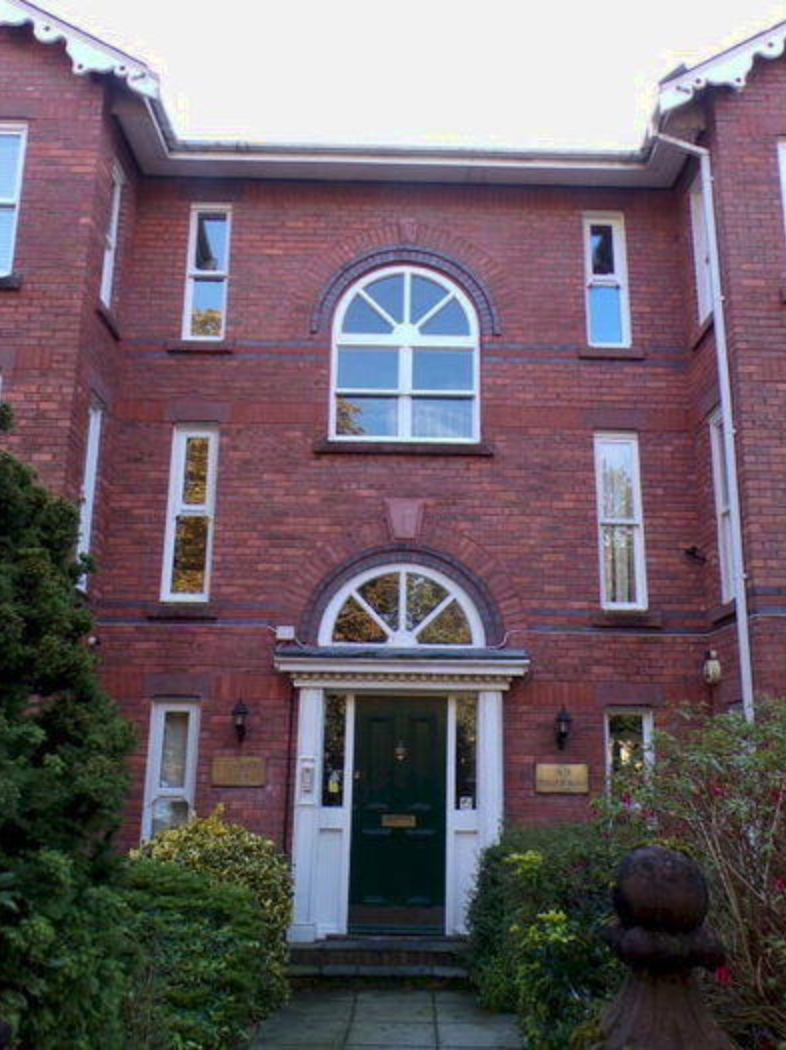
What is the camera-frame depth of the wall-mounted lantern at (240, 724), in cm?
892.5
